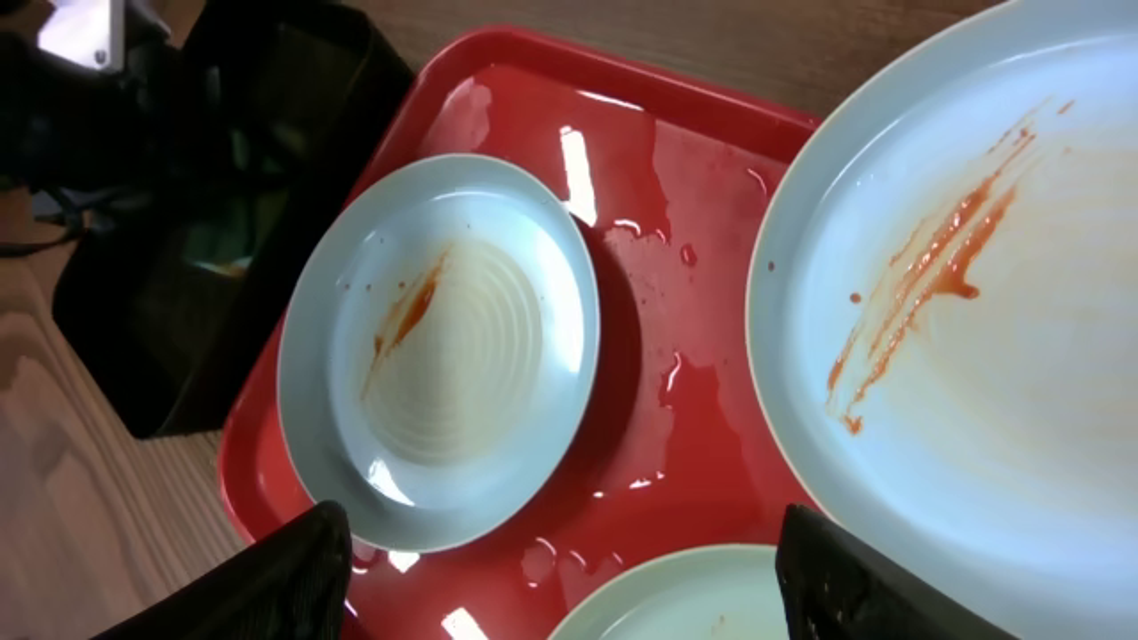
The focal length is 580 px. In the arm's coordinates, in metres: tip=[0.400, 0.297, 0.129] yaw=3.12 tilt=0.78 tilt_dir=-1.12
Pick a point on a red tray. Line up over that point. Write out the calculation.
Red tray: at (673, 480)
Spot straight below the gripper: (714, 495)
Error right in the image ≈ -0.015 m
Error up in the image ≈ 0.006 m
Image right, in the arm's axes = (cos(yaw), sin(yaw)) = (cos(3.12), sin(3.12)) = (-1.000, 0.022)
Image up, in the arm's axes = (-sin(yaw), cos(yaw)) = (-0.022, -1.000)
Move = error right × image right + error up × image up = -0.015 × (-1.000, 0.022) + 0.006 × (-0.022, -1.000) = (0.015, -0.006) m
New position = tip + move = (0.400, 0.297) + (0.015, -0.006) = (0.415, 0.291) m
Distance to move = √(0.015² + (-0.006)²) = 0.016 m
Already lined up (within 0.02 m)? 0.016 < 0.02, so yes
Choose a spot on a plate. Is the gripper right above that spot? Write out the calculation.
Plate: at (440, 340)
Spot straight below the gripper: (714, 495)
Error right in the image ≈ -0.129 m
Error up in the image ≈ 0.070 m
Image right, in the arm's axes = (cos(yaw), sin(yaw)) = (cos(3.12), sin(3.12)) = (-1.000, 0.022)
Image up, in the arm's axes = (-sin(yaw), cos(yaw)) = (-0.022, -1.000)
Move = error right × image right + error up × image up = -0.129 × (-1.000, 0.022) + 0.070 × (-0.022, -1.000) = (0.127, -0.073) m
New position = tip + move = (0.400, 0.297) + (0.127, -0.073) = (0.527, 0.224) m
Distance to move = √(0.127² + (-0.073)²) = 0.146 m
Lined up (within 0.02 m)? 0.146 ≥ 0.02, so no
